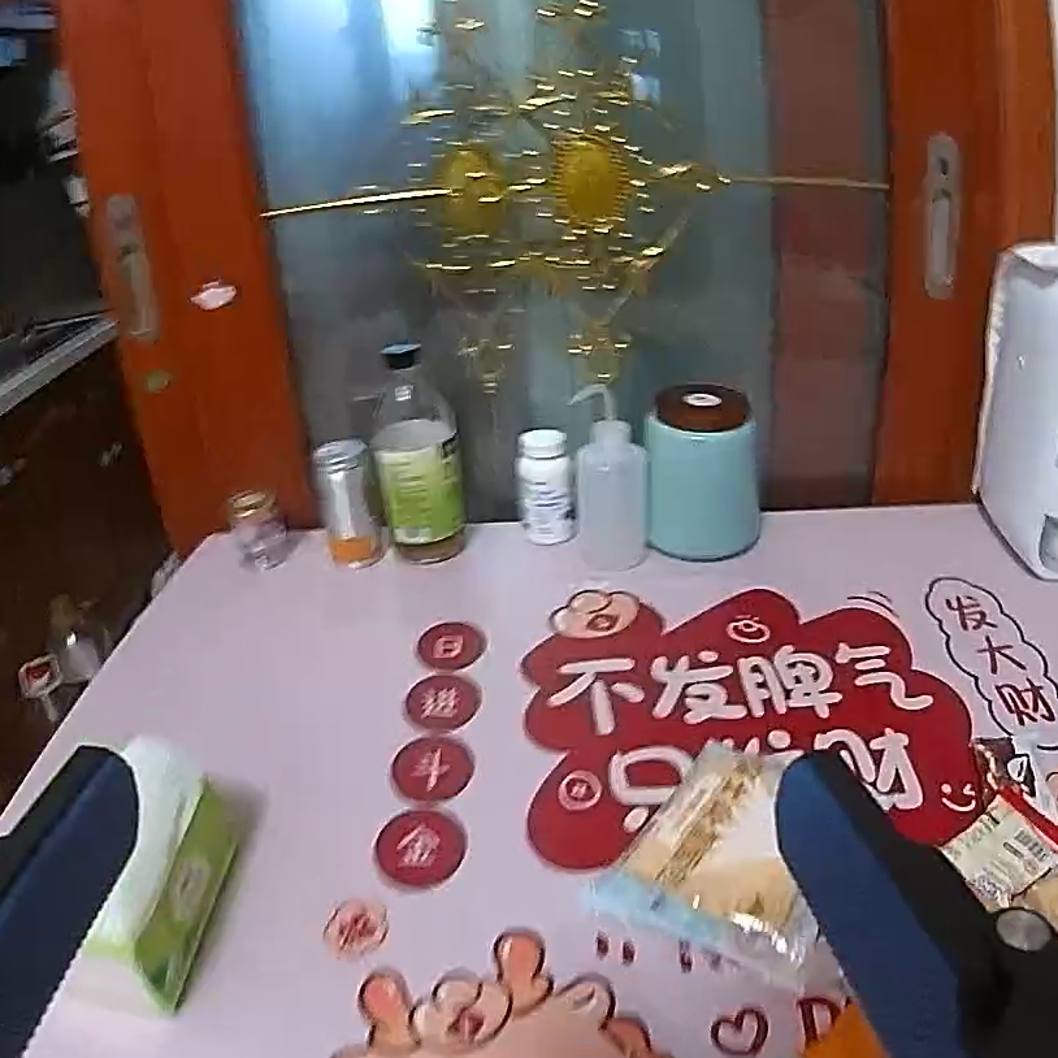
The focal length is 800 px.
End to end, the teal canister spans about 156 millimeters.
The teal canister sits 650 millimeters from the camera.
